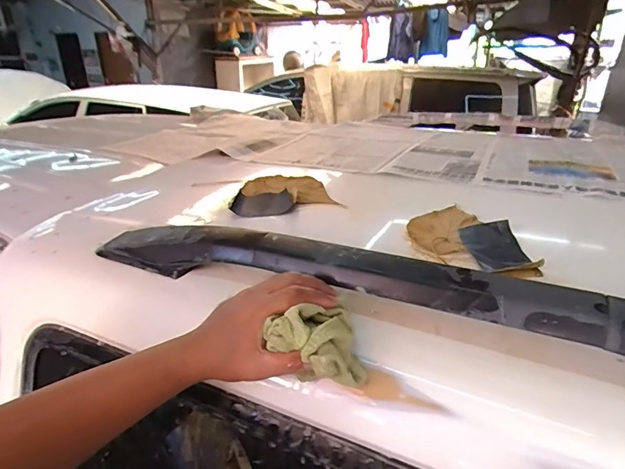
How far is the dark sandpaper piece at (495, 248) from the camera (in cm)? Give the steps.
Edge pixels: (458, 230), (531, 262)
True span ≈ 10.3 cm
Span in the image = √((531 − 458)² + (262 − 230)²) = 80 px
Focal length ≈ 420 px
Distance from the camera = focal length × true span ÷ span in the image = 420 × 10.3 ÷ 80 = 54.1 cm
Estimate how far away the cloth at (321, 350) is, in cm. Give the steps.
Edge pixels: (264, 345), (354, 345)
True span ≈ 8.2 cm
Span in the image = 354 − 264 = 90 px
Distance from the camera = focal length × true span ÷ span in the image = 420 × 8.2 ÷ 90 = 38.3 cm
